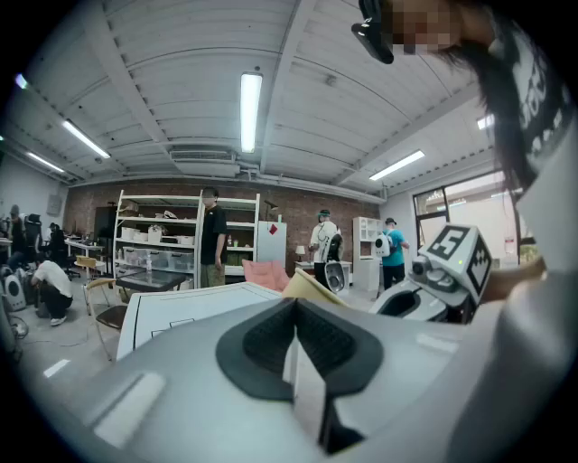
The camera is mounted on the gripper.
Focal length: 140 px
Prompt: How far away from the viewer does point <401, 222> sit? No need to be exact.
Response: 3.8 m

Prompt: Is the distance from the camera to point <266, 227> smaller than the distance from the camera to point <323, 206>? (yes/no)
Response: Yes

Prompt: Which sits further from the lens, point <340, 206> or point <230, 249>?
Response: Point <340, 206>

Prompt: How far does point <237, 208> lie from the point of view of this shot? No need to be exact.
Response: 3.0 m

